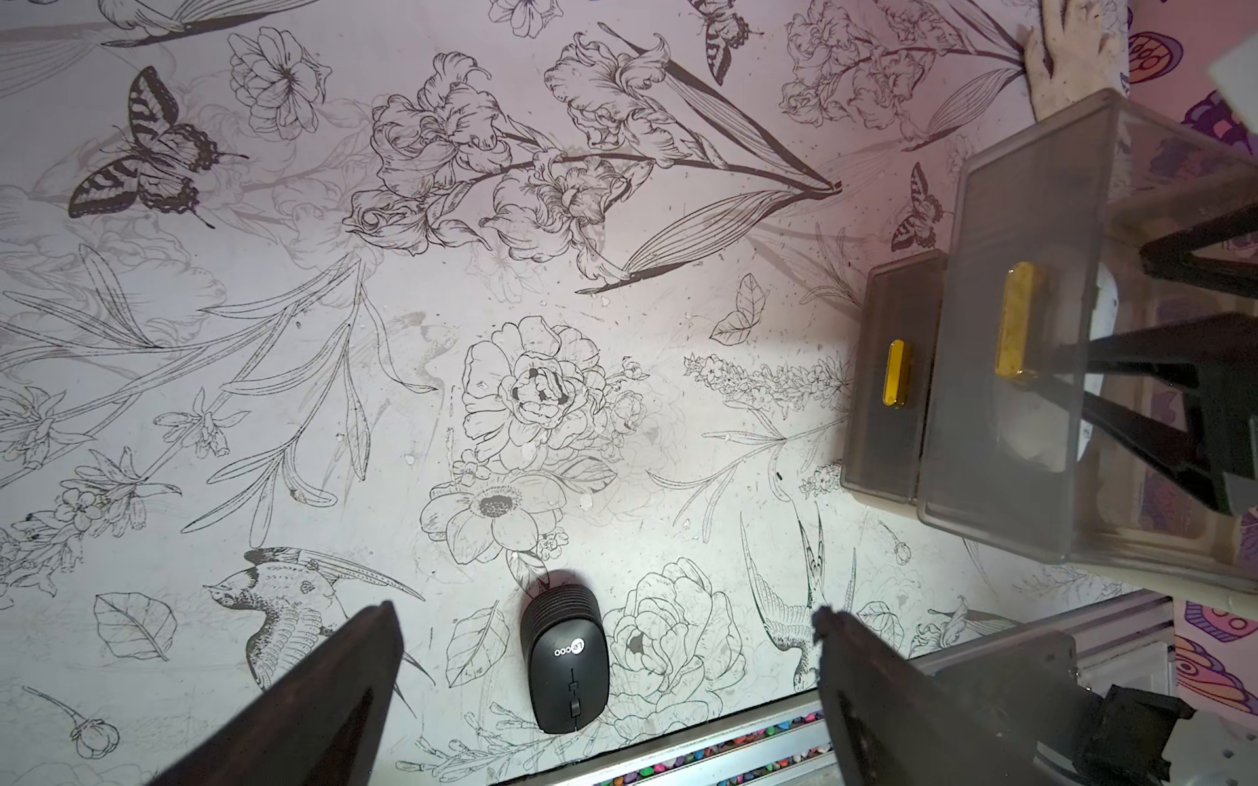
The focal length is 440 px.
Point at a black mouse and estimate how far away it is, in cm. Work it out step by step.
Location: (561, 626)
Edge pixels: (554, 586), (578, 729)
Size in the image = sqrt((578 - 554)**2 + (729 - 586)**2) = 145 px
Actual size ~ 9.8 cm
Distance from the camera = focal length * actual size / size in the image = 440 * 9.8 / 145 = 29.7 cm
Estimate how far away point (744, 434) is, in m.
0.38
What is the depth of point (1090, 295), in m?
0.18
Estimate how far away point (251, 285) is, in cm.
27.2
